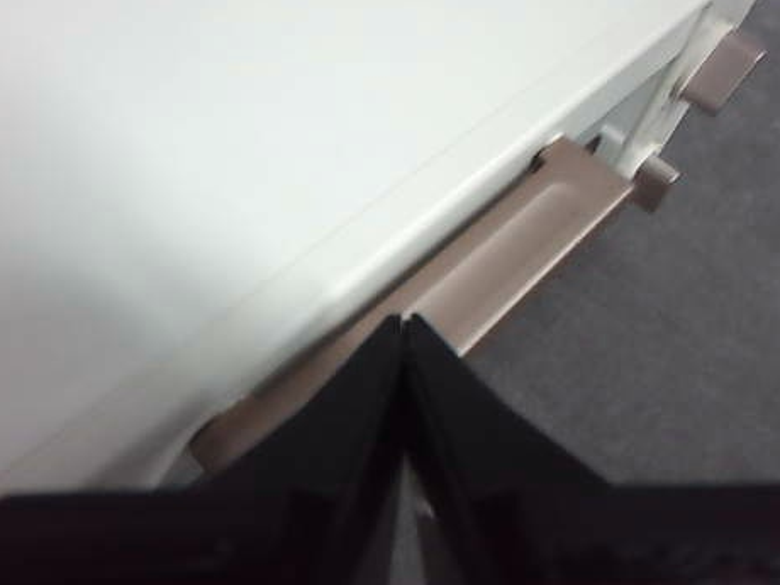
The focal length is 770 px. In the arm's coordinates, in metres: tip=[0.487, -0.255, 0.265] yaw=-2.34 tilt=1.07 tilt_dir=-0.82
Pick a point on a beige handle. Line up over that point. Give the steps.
Beige handle: pixel (526, 255)
Spot straight below the gripper: (391, 459)
Error right in the image ≈ 0.036 m
Error up in the image ≈ 0.058 m
Image right, in the arm's axes = (cos(yaw), sin(yaw)) = (cos(-2.34), sin(-2.34)) = (-0.696, -0.718)
Image up, in the arm's axes = (-sin(yaw), cos(yaw)) = (0.718, -0.696)
Move = error right * image right + error up * image up = 0.036 * (-0.696, -0.718) + 0.058 * (0.718, -0.696) = (0.017, -0.066) m
Goal = tip + move = (0.487, -0.255) + (0.017, -0.066) = (0.504, -0.321) m
Length of the move = sqrt(0.017^2 + (-0.066)^2) = 0.068 m
Lined up before the move (within 0.02 m)? 0.068 >= 0.02, so no
